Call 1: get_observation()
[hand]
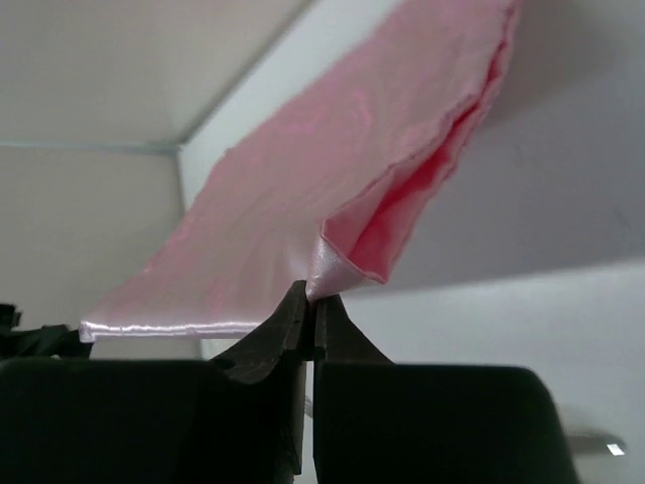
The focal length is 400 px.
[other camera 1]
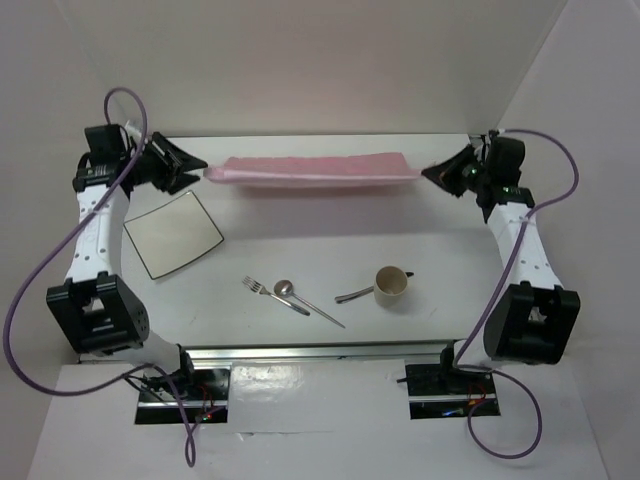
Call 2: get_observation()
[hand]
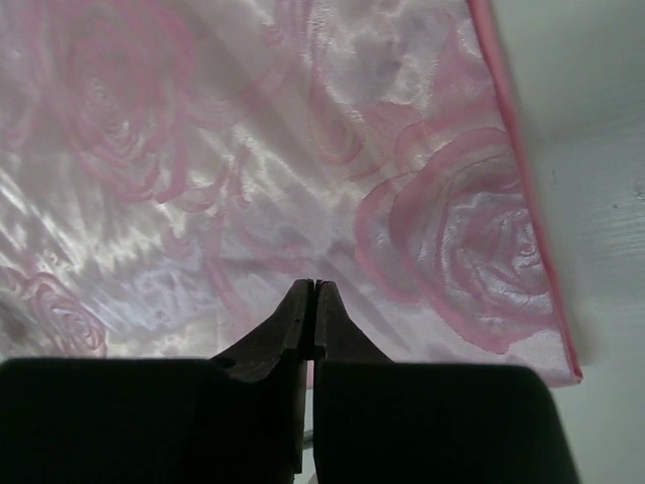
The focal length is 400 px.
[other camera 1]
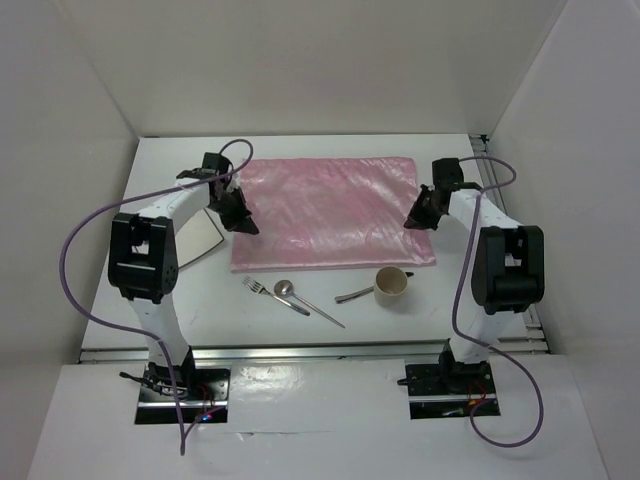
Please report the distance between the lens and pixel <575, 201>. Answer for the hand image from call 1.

0.289 m

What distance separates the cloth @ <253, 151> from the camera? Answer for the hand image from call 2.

0.187 m

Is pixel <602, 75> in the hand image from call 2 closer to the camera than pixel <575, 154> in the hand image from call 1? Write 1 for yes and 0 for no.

1

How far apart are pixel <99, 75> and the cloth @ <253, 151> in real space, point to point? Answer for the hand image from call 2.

0.094 m

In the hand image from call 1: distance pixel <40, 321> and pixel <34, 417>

0.942 m

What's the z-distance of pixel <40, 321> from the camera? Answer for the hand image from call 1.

0.777 m

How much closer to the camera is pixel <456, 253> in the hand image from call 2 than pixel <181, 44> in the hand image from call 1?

0.388 m

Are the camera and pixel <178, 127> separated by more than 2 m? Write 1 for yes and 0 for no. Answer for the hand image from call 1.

0

